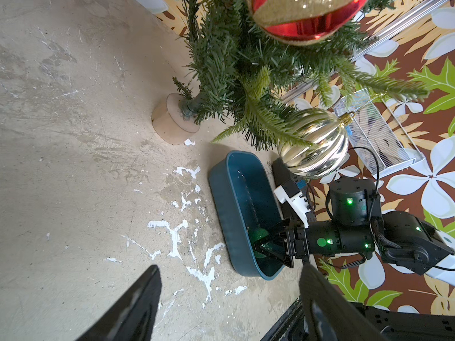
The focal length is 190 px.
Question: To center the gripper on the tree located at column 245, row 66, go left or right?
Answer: right

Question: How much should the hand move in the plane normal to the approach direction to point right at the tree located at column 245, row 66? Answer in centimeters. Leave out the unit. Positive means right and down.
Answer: [1.4, -8.7]

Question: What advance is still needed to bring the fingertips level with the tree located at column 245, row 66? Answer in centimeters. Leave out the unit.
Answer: 16.3

